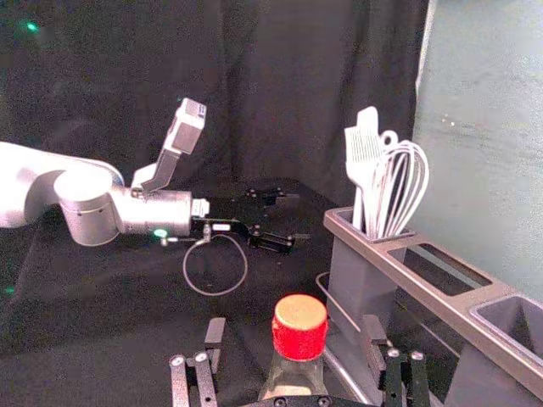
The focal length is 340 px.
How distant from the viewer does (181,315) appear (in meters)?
0.42

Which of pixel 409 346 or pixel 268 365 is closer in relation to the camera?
pixel 268 365

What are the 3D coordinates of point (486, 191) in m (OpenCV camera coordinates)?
(0.493, -0.030, 0.758)

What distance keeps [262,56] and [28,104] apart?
0.52 meters

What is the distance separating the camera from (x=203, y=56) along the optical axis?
73.5cm

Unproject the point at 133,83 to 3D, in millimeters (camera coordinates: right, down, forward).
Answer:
(-297, -262, 720)

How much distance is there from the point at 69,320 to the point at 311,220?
46.3 centimetres

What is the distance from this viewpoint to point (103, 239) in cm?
40.7

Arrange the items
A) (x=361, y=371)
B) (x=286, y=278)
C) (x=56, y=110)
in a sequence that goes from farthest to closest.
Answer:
(x=56, y=110), (x=286, y=278), (x=361, y=371)

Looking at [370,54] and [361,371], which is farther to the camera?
[370,54]

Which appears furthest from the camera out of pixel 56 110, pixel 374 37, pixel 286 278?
pixel 374 37

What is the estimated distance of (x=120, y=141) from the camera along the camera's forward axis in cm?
76.1

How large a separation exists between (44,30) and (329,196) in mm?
778

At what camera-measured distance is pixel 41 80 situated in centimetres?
67.2

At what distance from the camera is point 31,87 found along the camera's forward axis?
0.67 meters

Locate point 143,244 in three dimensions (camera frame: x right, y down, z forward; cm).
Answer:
(-21.6, 6.9, 56.7)

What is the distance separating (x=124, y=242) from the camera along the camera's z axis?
0.57 metres

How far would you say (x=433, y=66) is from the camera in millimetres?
827

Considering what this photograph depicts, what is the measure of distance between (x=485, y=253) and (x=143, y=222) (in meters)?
0.77

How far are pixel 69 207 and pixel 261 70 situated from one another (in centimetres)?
58.6

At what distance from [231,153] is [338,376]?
0.63m

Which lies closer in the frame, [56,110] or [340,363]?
[340,363]

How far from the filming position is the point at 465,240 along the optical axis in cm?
82.5
